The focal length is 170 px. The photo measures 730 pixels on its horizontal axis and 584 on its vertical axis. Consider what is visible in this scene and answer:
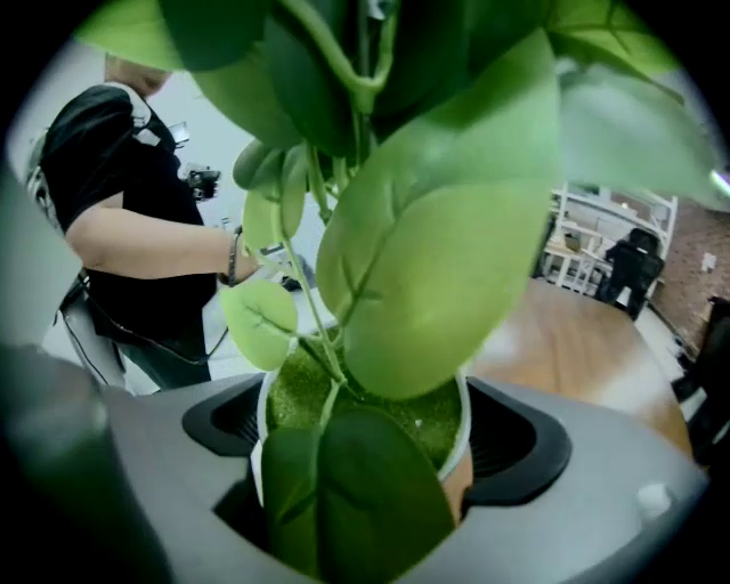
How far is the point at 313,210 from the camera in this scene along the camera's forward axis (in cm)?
44.0

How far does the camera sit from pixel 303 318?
0.337 metres

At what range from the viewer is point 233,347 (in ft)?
0.849

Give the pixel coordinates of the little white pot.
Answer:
(463,426)

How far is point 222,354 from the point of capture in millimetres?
243

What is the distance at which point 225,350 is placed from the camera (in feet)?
0.822
